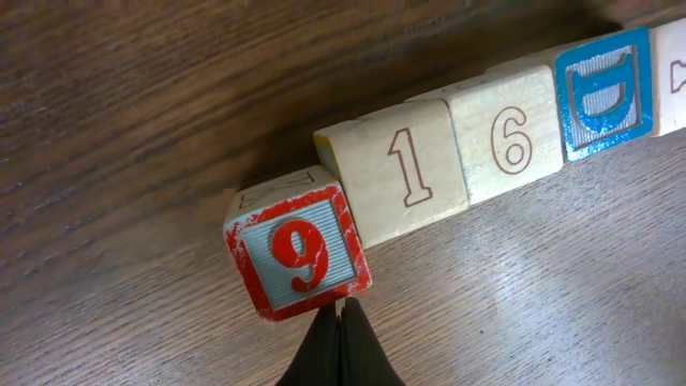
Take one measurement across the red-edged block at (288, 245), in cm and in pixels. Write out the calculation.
True span ≈ 2.8 cm
Opposite edges: (236, 264), (353, 223)
Span in pixels = sqrt((353 - 236)^2 + (264 - 223)^2) = 124 px
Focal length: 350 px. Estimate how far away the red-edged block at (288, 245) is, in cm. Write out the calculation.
Depth = focal length * true span / span in pixels = 350 * 2.8 / 124 = 7.9 cm
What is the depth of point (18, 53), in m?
0.088
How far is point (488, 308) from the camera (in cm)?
13.8
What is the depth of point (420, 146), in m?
0.084
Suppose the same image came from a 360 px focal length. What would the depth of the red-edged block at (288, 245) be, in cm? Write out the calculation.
Depth = focal length * true span / span in pixels = 360 * 2.8 / 124 = 8.1 cm
